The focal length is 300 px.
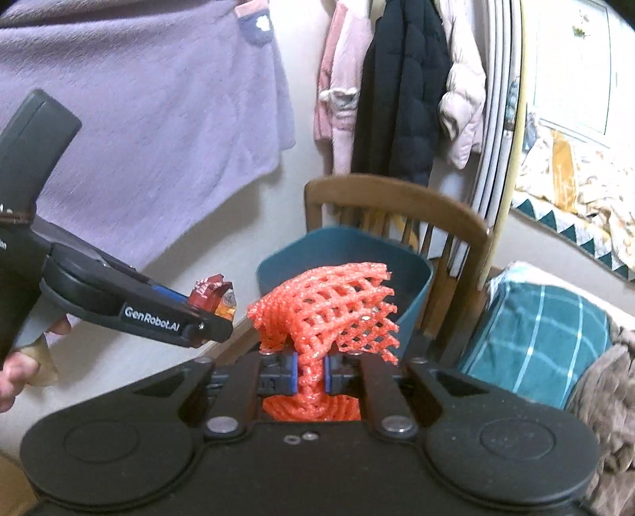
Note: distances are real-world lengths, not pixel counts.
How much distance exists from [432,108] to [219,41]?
2.379ft

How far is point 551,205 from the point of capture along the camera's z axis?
109.5 cm

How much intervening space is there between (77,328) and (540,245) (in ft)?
6.438

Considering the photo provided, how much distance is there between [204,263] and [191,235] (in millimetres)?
128

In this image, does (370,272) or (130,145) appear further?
(130,145)

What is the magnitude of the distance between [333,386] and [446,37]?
1.216 m

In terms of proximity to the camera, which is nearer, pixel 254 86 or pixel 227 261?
pixel 254 86

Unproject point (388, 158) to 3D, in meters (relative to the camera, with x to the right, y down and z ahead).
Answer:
(0.267, -0.394, 0.969)

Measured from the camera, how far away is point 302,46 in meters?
0.900

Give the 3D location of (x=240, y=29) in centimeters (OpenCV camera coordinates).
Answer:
(-19.1, -63.7, 57.2)

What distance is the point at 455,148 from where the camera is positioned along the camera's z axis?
0.996m

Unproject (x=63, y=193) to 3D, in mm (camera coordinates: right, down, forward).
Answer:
(-477, -147, 401)

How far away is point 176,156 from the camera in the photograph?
23.81 inches

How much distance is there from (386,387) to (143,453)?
6.1 cm

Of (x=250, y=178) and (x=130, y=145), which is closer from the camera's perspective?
(x=130, y=145)

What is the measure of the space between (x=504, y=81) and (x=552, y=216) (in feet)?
2.279

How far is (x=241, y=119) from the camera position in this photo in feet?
2.278

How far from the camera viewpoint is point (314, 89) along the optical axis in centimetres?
107.3

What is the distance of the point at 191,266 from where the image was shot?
2.995 ft

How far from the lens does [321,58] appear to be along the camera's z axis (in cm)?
101.3

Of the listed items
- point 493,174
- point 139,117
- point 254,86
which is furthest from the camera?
point 493,174

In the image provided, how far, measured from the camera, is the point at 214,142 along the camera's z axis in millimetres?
669

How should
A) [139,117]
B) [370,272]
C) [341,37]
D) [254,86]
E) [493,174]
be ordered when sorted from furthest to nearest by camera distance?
[493,174], [341,37], [254,86], [139,117], [370,272]
